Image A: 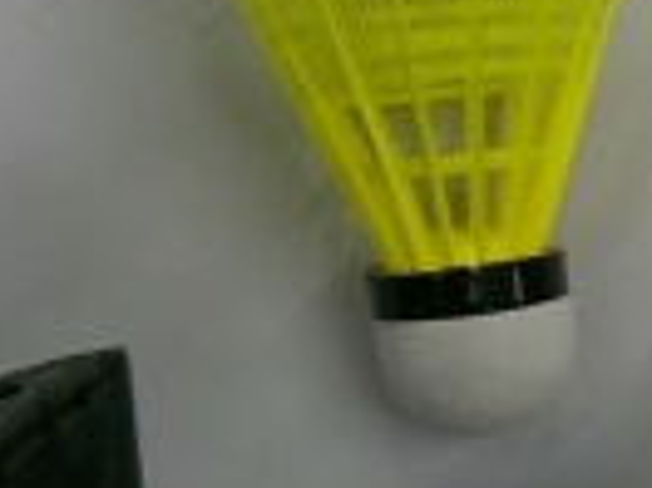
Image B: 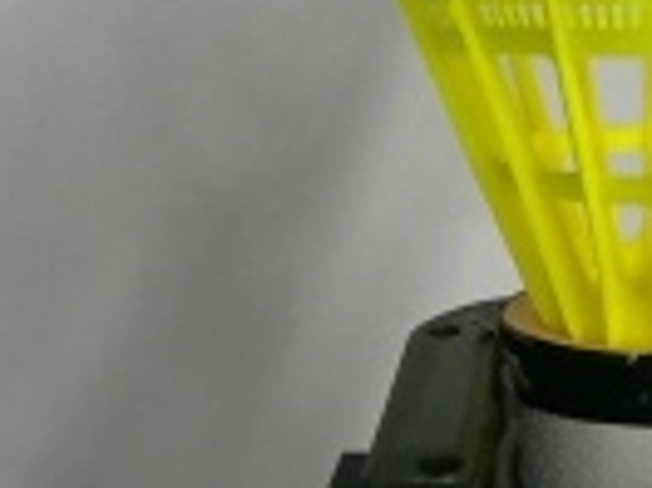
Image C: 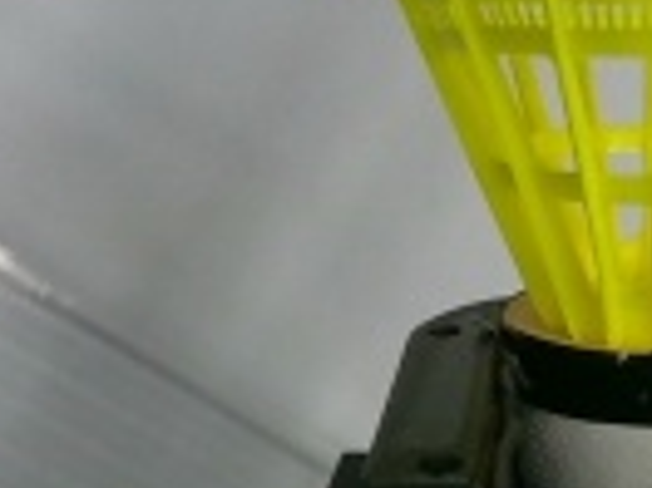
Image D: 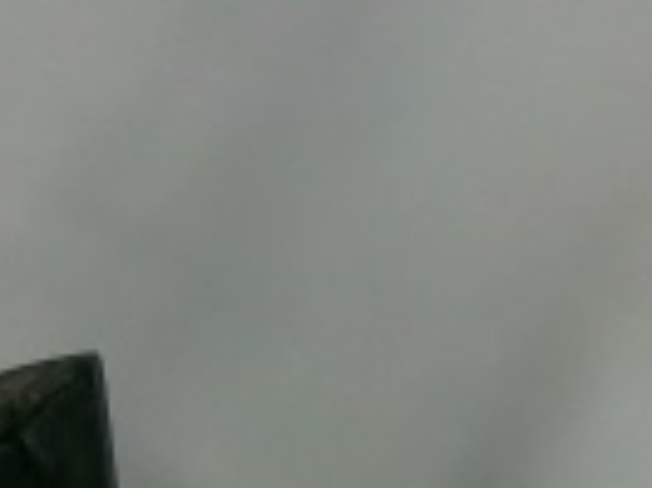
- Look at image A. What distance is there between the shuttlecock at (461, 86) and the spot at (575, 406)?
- Close to 5.2 cm.
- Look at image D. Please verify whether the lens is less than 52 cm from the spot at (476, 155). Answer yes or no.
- Yes
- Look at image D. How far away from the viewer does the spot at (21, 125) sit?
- It's about 26.9 cm away.
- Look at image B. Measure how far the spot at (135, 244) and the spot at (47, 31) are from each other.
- Around 4.0 cm.
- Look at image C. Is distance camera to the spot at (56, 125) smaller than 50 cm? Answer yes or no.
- Yes
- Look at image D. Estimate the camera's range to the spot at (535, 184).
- 24.8 cm, roughly.
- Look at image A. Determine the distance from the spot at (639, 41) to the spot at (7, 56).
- approx 9.1 cm
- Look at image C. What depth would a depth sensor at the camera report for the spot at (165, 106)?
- Maybe 27.2 cm.
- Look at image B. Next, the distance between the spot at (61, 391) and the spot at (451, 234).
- It comes to 7.6 cm.
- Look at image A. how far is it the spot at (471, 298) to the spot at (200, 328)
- I get 4.6 cm.
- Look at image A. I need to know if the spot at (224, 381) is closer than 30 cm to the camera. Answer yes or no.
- Yes
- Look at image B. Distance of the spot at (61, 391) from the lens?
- The depth is 20.5 cm.
